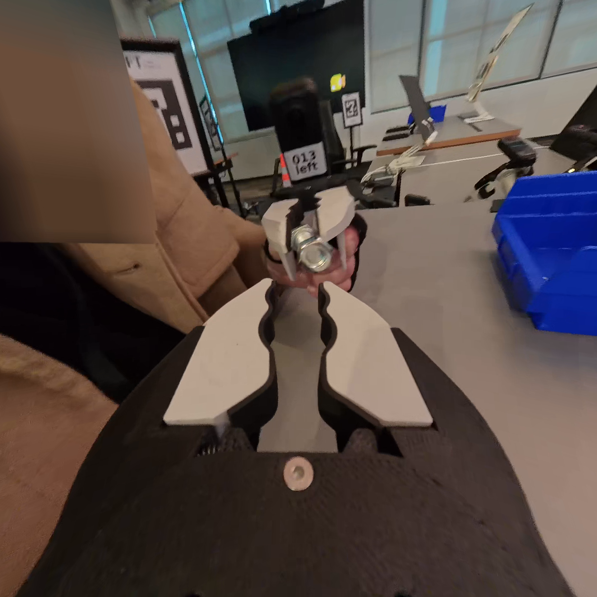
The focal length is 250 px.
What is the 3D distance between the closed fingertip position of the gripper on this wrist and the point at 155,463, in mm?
105

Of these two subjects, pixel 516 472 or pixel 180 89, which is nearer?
pixel 516 472

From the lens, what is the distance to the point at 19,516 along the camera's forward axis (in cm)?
13.0

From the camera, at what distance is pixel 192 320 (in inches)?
8.74

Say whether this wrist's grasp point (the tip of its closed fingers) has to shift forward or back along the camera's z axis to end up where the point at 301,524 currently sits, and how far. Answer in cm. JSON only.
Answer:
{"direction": "back", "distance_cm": 10.1}

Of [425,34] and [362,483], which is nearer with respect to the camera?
[362,483]

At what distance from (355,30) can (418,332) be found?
155.90 inches

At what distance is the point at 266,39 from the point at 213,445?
4.360 m

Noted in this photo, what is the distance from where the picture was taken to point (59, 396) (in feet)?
0.522

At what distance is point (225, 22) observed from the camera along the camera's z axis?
4.031 m

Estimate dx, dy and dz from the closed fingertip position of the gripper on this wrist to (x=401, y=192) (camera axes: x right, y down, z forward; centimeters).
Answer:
(40.9, -41.5, 84.8)

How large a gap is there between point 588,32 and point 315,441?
5.727m

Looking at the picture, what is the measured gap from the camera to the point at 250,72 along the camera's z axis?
129.11 inches

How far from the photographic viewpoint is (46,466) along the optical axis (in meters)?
0.144

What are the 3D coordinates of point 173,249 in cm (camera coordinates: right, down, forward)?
(-11.3, -4.4, 22.5)

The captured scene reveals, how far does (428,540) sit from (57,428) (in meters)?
0.208

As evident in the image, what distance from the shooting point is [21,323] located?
0.152 metres

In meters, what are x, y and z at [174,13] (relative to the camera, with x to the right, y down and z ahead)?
(-2.043, -4.682, 4.120)

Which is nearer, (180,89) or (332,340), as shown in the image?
(332,340)

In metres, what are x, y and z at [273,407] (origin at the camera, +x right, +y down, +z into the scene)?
(-0.008, 0.034, 0.079)

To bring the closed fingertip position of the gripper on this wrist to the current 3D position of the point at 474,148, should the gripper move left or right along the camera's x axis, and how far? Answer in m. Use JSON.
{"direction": "right", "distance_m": 0.944}

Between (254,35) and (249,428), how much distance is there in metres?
4.419

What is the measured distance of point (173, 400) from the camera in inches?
2.68

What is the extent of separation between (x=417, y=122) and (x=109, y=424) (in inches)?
57.84

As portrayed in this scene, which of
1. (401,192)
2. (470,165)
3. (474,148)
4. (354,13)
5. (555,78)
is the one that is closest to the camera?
(401,192)

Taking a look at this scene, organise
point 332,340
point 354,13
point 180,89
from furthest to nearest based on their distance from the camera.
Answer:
point 354,13 > point 180,89 > point 332,340

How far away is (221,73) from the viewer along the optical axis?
4.468 m
